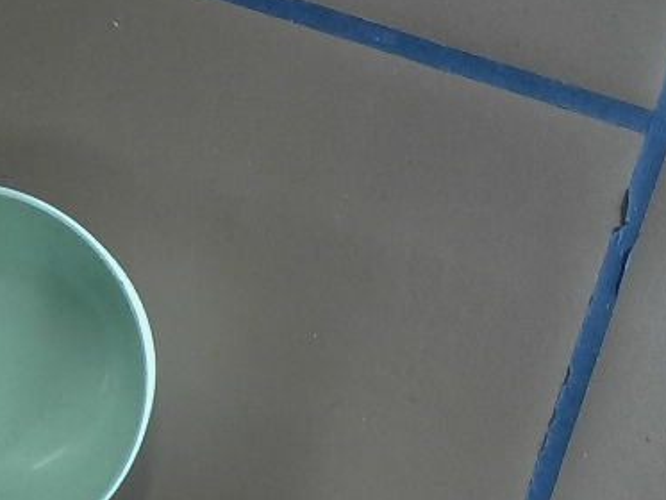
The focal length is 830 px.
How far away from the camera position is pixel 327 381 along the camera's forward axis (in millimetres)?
339

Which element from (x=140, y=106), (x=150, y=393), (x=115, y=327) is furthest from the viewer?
(x=140, y=106)

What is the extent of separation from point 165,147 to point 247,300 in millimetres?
71

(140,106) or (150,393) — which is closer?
(150,393)

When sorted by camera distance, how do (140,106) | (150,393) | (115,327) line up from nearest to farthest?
(150,393) < (115,327) < (140,106)

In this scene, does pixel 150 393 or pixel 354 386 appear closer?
pixel 150 393

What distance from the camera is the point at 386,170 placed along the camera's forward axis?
34.0cm

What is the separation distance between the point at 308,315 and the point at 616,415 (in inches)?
5.26

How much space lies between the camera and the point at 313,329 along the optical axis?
34.0cm

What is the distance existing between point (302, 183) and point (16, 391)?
0.142 m

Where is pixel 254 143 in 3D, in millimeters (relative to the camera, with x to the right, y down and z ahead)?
(-32, -43, 343)

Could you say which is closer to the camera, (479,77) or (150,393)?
(150,393)

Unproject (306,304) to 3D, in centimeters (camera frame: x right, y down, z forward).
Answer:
(-1.1, 2.3, 34.0)

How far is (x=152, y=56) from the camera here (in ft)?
1.136

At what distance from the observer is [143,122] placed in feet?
1.135

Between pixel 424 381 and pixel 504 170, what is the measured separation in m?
0.092

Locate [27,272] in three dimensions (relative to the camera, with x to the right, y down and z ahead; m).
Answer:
(-0.119, 0.009, 0.328)

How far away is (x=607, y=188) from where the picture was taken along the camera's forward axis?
33.5 centimetres

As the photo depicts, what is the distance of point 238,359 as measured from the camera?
34.1cm

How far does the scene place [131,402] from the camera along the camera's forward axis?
0.312 metres

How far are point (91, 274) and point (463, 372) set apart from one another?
151mm

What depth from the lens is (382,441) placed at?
13.25 inches

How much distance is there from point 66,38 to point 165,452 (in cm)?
17.5
